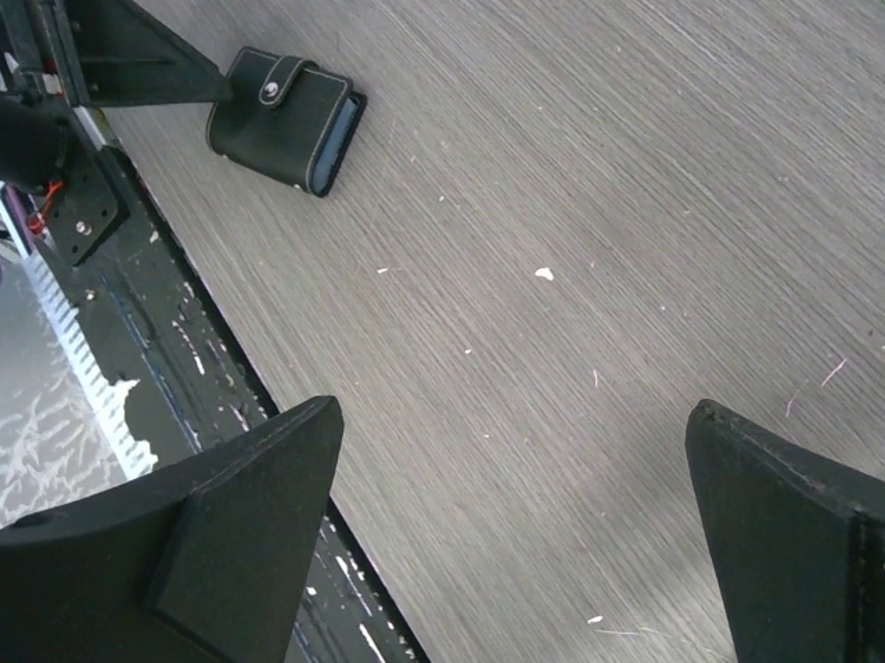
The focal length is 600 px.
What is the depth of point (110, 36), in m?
0.32
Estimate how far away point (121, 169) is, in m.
0.46
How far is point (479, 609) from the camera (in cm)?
32.9
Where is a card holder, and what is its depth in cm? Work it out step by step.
Position in the image: (280, 130)
Opposite edges: (260, 174), (309, 60)
Size in the image = √((309 − 260)² + (174 − 60)²) = 124 px
Actual size ≈ 7.9 cm
Depth = focal length × actual size ÷ size in the image = 600 × 7.9 ÷ 124 = 38.2 cm
